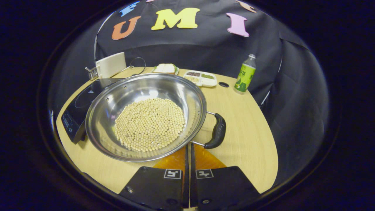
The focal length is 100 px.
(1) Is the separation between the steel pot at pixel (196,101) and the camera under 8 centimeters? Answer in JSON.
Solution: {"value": false}
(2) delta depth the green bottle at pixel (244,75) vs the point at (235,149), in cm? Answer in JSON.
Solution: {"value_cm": 13.6}
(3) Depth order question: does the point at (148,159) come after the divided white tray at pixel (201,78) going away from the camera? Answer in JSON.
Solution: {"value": false}
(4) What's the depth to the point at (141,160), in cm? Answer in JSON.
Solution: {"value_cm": 8.9}
